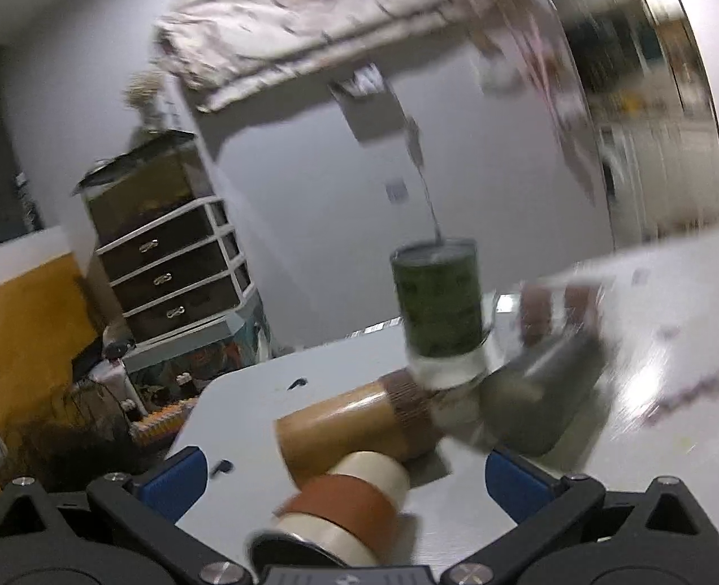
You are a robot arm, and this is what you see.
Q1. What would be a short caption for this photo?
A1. Cups scattered on a white table

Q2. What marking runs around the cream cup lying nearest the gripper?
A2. A wide reddish-brown band wraps around it.

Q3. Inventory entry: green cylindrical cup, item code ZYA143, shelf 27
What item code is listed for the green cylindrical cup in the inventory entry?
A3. ZYA143

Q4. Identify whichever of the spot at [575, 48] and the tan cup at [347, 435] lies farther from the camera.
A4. The spot at [575, 48]

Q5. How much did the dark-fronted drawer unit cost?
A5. The photo can't tell us what the drawer unit cost.

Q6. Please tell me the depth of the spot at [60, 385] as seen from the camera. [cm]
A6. 90.5 cm

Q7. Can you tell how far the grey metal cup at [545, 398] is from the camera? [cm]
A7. 26.2 cm

